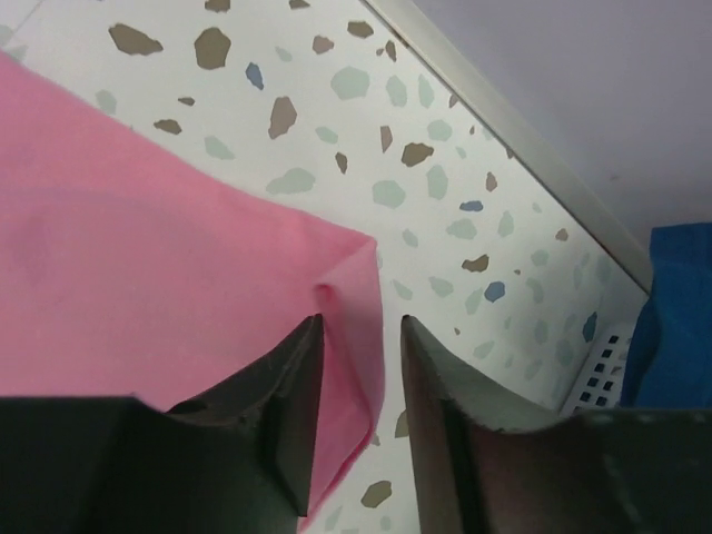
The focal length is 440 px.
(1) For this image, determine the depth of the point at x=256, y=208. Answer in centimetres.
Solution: Somewhere near 20 cm.
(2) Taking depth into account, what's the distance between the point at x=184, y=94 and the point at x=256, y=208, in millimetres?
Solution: Just about 58 mm.
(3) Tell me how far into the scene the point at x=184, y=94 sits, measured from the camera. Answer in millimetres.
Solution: It's 189 mm away.
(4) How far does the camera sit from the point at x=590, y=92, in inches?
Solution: Estimated at 9 in.
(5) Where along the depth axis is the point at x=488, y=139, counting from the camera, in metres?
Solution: Roughly 0.26 m.
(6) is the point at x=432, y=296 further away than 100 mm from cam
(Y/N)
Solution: Y
